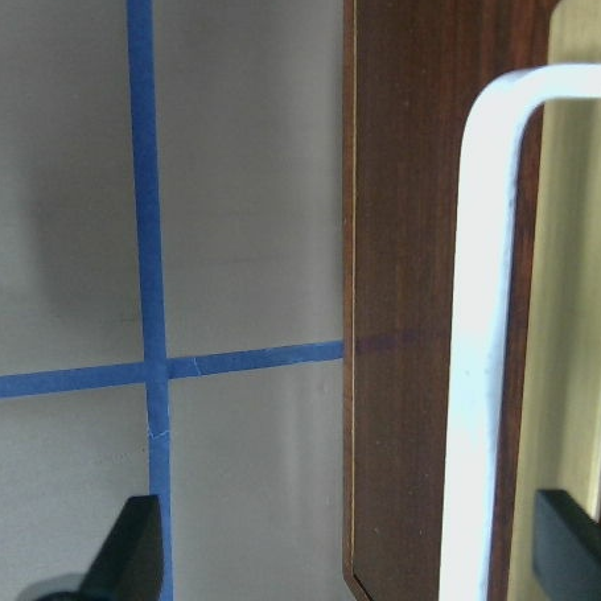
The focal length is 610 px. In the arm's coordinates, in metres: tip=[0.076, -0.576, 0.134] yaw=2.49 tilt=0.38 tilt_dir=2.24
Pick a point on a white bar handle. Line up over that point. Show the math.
White bar handle: pixel (484, 338)
Where the gripper would land: (213, 351)
Gap right in the picture: about 0.031 m
Gap up in the picture: about 0.045 m
Picture right, in the arm's axes = (cos(yaw), sin(yaw)) = (cos(2.49), sin(2.49)) = (-0.795, 0.606)
Picture up, in the arm's axes = (-sin(yaw), cos(yaw)) = (-0.606, -0.795)
Move = gap right * picture right + gap up * picture up = 0.031 * (-0.795, 0.606) + 0.045 * (-0.606, -0.795) = (-0.052, -0.017) m
New position = tip + move = (0.076, -0.576) + (-0.052, -0.017) = (0.024, -0.593) m
Length of the move = sqrt((-0.052)^2 + (-0.017)^2) = 0.055 m
Lined up to begin with (within 0.02 m)? 0.055 >= 0.02, so no
